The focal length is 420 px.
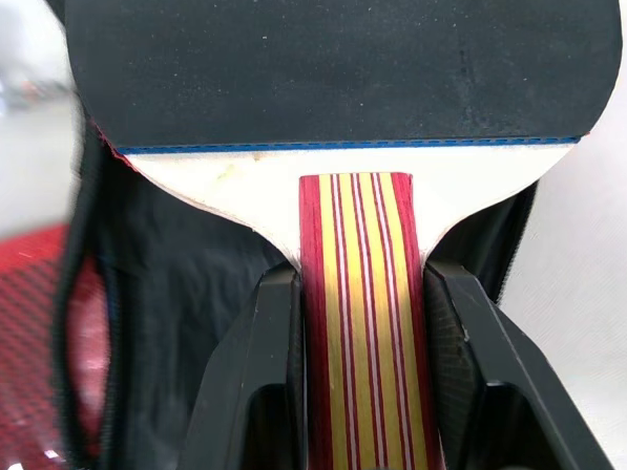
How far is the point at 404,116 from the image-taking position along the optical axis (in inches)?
3.94

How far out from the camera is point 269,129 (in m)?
0.10

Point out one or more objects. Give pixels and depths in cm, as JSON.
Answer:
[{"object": "table tennis paddle", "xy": [341, 52], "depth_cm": 10.1}]

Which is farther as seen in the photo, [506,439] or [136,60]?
[136,60]

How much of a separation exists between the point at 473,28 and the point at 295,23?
0.04 m

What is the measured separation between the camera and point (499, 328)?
6.6 centimetres

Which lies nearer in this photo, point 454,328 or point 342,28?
point 454,328

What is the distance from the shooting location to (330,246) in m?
0.09

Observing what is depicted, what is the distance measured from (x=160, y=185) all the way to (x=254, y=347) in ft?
0.17

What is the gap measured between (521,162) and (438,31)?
38 millimetres

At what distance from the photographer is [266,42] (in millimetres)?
100

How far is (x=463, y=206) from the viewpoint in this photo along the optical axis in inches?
3.66

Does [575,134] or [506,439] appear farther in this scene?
[575,134]

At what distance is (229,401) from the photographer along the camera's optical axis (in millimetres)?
59

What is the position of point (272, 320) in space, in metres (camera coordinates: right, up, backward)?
(-0.007, -0.014, -0.069)

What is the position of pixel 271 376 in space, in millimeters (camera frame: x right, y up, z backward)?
(-6, -21, -60)

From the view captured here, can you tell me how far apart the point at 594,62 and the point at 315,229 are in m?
0.08

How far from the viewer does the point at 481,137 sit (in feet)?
0.33
